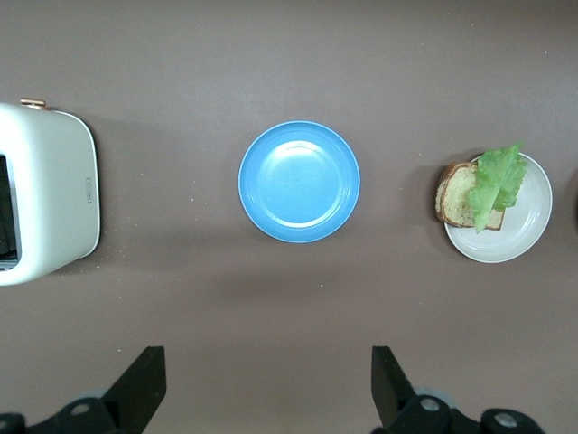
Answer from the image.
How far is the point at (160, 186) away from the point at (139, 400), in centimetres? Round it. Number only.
50

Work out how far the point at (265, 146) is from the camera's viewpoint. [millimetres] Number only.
567

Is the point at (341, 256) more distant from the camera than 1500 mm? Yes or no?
No

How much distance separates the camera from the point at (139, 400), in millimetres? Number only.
125

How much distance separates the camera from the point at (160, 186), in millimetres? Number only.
579

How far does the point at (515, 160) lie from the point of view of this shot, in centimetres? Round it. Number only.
57

